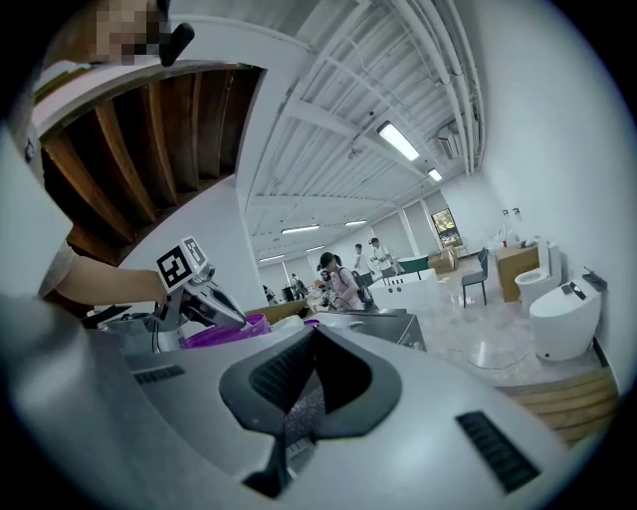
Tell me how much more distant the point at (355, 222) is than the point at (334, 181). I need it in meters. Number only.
1.38
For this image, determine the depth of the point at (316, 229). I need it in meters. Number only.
4.20
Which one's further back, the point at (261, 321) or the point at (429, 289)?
point at (429, 289)
